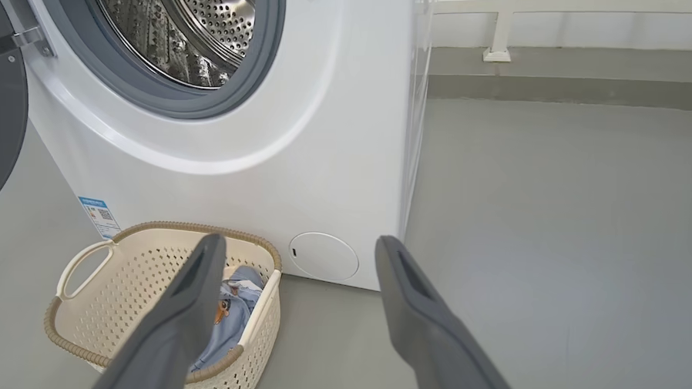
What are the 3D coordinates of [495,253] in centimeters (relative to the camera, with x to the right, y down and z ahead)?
(23.6, 9.4, 65.7)

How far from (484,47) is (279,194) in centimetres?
87.4

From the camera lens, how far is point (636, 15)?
3.411 feet

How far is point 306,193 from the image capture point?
0.486 meters

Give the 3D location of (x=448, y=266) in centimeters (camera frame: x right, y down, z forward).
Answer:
(15.9, 11.3, 63.6)

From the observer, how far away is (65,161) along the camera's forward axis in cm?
57.2

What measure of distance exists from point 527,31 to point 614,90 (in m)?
0.264

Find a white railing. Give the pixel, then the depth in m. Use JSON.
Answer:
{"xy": [505, 8], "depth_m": 0.984}

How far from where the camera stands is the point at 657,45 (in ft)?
3.545

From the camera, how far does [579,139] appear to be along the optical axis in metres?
0.925

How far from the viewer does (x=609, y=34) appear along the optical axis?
1083 millimetres

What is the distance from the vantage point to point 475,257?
64.9 cm

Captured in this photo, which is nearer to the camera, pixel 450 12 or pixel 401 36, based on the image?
pixel 401 36

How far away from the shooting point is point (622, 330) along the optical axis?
0.541m

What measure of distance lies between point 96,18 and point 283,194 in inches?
13.38

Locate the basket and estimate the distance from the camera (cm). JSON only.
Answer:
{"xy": [119, 292], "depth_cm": 53.6}

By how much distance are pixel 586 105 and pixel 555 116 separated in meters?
0.097

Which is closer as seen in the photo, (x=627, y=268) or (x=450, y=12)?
(x=627, y=268)

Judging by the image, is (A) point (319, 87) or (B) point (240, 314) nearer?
(A) point (319, 87)
